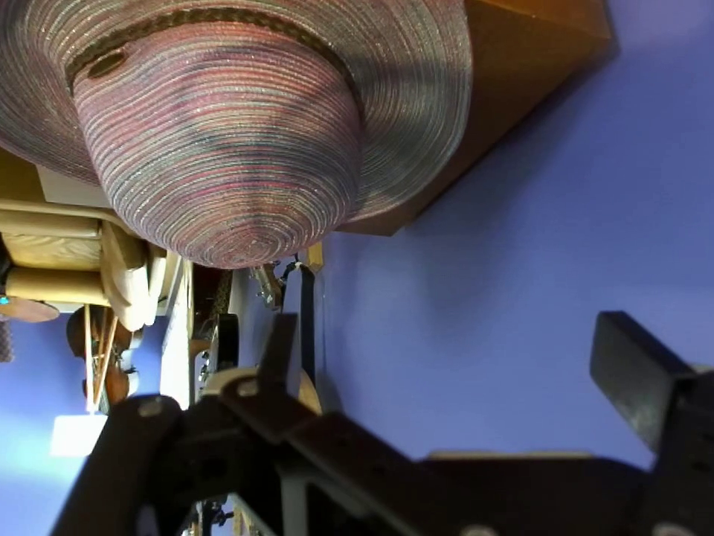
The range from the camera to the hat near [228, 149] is 12.7 in.
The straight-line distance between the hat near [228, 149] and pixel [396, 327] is 19.1 in.
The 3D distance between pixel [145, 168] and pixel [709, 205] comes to 14.1 in.
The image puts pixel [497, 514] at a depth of 3.0 in.
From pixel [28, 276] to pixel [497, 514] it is 159.6 in.
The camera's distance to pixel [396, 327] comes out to 30.1 in.
